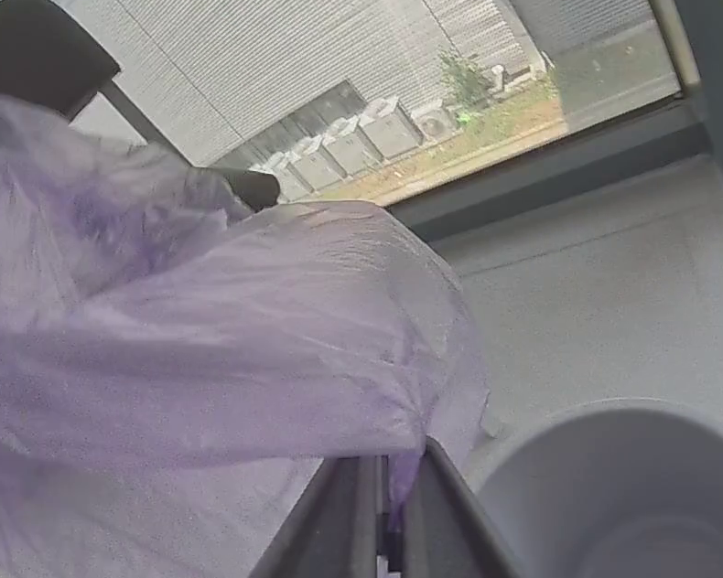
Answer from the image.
Which is closer: pixel (339, 51), pixel (640, 320)? Tell me briefly.
=> Pixel (640, 320), I think.
Depth estimate for pixel (582, 101), please. Tell me briefly.
=> Maybe 65.1 cm.
How far does pixel (196, 16) sit from pixel (582, 101)? Tell me briefly.
=> I'd say 66.0 cm.
what depth is pixel (196, 16) at
Tell me briefly.
=> The camera is 69.4 cm from pixel (196, 16).
From this vantage point, how far off is pixel (514, 169)? Tell me briefly.
=> Roughly 76.4 cm.
In this picture, how far from the camera is pixel (450, 110)? Tell me briefly.
=> That's 72.9 cm.
How far is pixel (477, 300) from me, looking through this camera? Tell me briefly.
=> Estimated at 74.2 cm.
Please estimate how far pixel (640, 320) lies from pixel (450, 110). Tell me briefly.
=> Around 43.6 cm.
